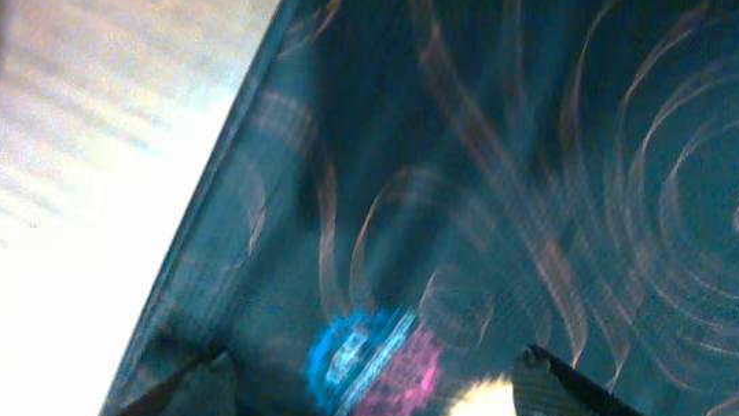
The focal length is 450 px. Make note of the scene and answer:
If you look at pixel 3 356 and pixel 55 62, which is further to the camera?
pixel 3 356

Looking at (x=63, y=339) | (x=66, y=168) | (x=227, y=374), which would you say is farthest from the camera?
(x=63, y=339)

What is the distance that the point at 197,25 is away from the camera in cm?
10.5

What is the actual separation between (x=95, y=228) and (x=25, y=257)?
0.027 metres

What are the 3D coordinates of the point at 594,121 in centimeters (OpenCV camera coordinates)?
(5.5, -2.1, 10.8)

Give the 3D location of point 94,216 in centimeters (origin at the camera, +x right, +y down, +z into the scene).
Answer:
(-7.9, 0.2, 12.8)

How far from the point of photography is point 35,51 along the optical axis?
0.109 metres

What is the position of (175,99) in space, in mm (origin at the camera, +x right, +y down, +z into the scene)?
(-49, -27, 112)

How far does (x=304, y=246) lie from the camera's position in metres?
0.127

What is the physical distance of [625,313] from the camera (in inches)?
5.11

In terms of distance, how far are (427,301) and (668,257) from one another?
68mm

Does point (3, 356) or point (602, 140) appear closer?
point (602, 140)

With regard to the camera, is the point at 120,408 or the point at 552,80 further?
the point at 120,408

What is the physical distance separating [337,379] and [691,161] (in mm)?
120

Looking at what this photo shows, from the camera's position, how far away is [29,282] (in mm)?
139

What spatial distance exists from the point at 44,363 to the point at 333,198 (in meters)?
0.121

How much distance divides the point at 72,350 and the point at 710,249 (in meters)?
0.200

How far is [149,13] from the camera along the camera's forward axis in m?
0.104

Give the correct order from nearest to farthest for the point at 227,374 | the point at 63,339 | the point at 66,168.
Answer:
the point at 227,374
the point at 66,168
the point at 63,339

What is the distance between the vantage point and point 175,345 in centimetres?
14.6

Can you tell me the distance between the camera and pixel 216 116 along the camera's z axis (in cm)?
11.3

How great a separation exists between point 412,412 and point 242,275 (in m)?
0.075

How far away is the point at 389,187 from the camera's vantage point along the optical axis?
118mm
